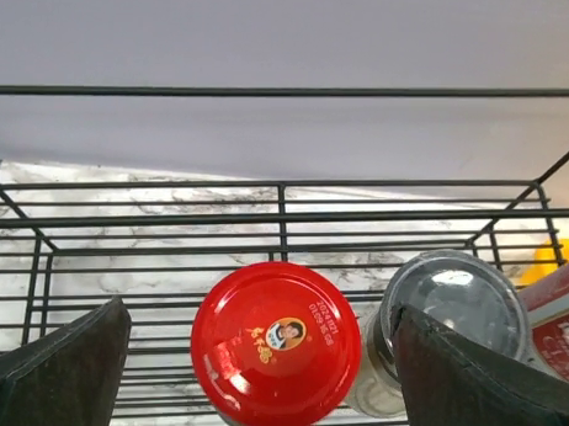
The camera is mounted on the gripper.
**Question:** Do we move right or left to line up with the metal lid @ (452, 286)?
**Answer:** right

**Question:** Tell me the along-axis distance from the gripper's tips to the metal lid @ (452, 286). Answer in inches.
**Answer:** 1.5

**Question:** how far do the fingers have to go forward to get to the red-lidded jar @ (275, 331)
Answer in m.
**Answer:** 0.014

